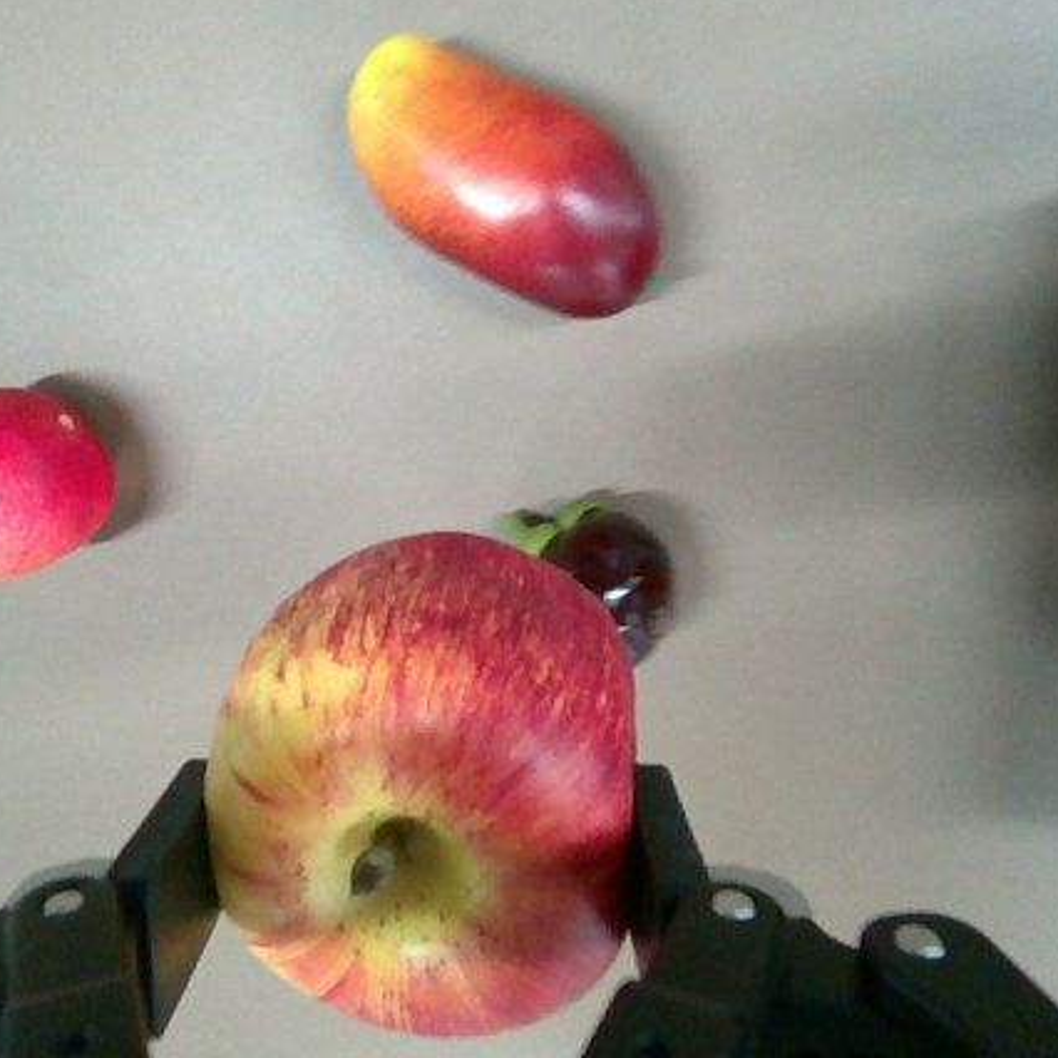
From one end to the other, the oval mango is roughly 11.7 centimetres.
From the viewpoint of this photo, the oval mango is 30.4 centimetres away.
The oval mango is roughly 6.2 centimetres across.
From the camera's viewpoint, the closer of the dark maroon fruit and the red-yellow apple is the red-yellow apple.
